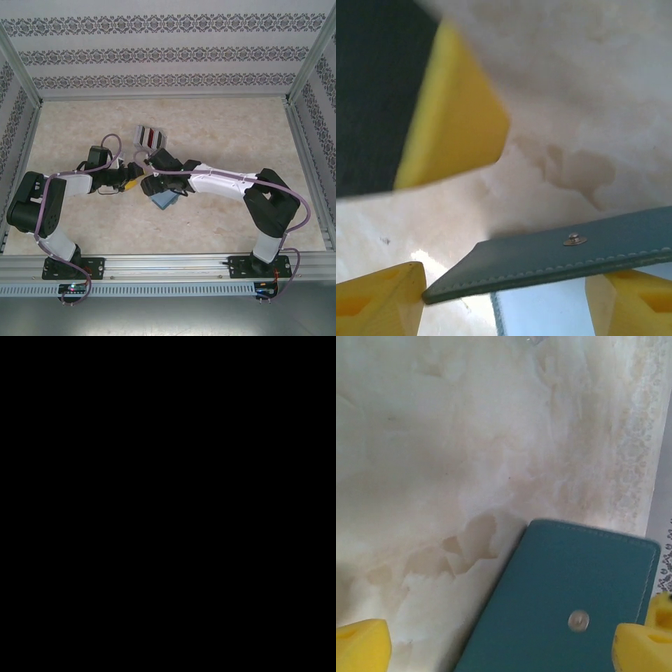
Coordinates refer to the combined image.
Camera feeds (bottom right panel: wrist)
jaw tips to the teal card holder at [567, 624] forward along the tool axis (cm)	3.7
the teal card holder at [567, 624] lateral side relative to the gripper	right
